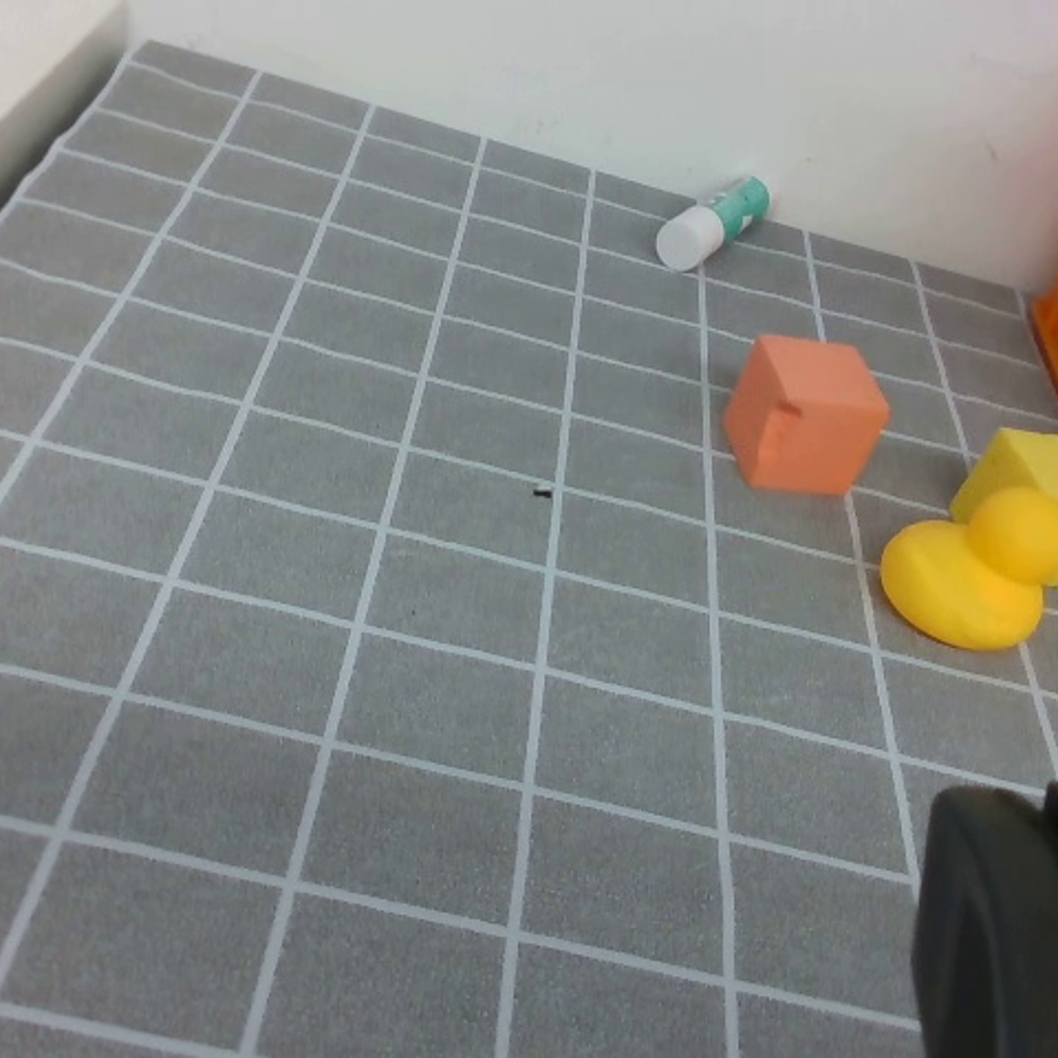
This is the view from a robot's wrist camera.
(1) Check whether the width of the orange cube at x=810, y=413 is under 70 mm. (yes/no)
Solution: yes
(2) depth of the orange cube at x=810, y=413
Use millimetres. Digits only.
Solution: 430
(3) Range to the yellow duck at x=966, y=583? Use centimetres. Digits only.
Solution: 39.9
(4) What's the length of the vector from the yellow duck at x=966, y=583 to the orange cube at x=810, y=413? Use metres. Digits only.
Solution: 0.074
